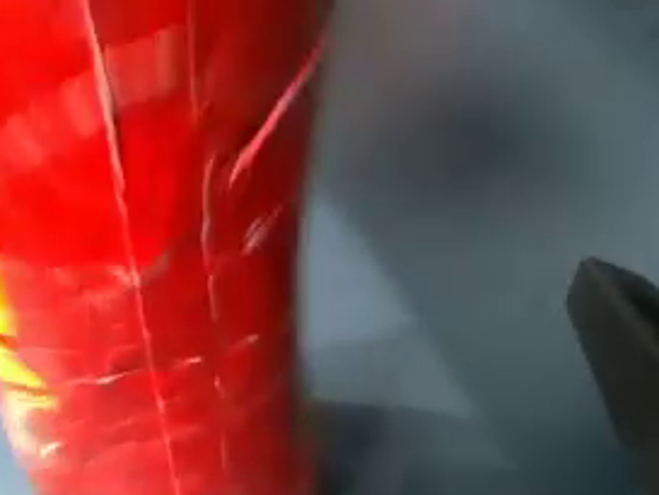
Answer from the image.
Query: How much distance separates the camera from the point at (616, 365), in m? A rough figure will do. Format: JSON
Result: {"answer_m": 0.11}
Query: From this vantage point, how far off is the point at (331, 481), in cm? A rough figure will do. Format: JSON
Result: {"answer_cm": 22}
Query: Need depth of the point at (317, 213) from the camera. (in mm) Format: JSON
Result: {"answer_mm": 290}
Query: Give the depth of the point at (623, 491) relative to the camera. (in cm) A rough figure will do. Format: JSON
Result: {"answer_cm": 22}
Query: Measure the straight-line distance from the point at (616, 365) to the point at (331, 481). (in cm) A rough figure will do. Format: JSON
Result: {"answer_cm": 12}
